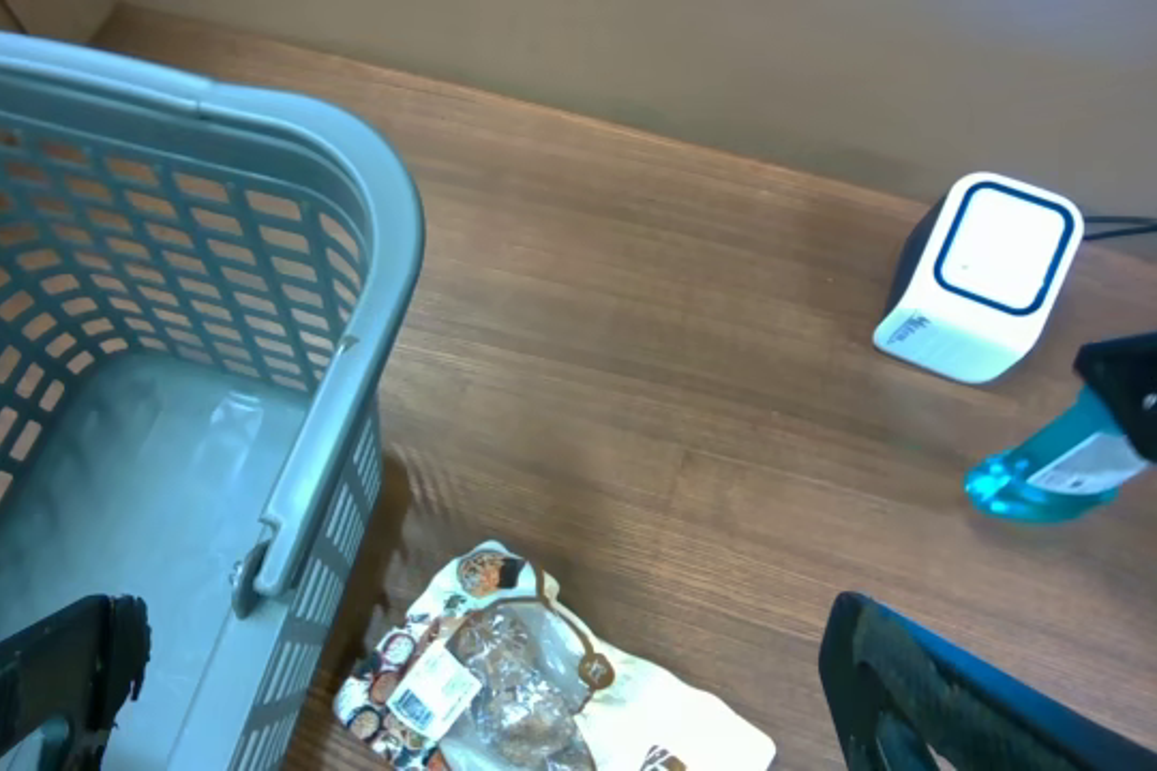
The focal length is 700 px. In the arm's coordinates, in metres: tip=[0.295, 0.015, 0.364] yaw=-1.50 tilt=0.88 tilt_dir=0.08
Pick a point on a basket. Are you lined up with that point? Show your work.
Basket: pixel (106, 236)
Going straight down, the gripper lands at: (477, 686)
Offset right in the image: about -0.201 m
Offset up in the image: about 0.217 m
Image right, in the arm's axes = (cos(yaw), sin(yaw)) = (cos(-1.50), sin(-1.50)) = (0.071, -0.997)
Image up, in the arm's axes = (-sin(yaw), cos(yaw)) = (0.997, 0.071)
Move = offset right * image right + offset up * image up = -0.201 * (0.071, -0.997) + 0.217 * (0.997, 0.071) = (0.202, 0.216) m
Goal = tip + move = (0.295, 0.015) + (0.202, 0.216) = (0.497, 0.231) m
Distance to move = sqrt(0.202^2 + 0.216^2) = 0.296 m
Lined up (within 0.02 m)? 0.296 >= 0.02, so no
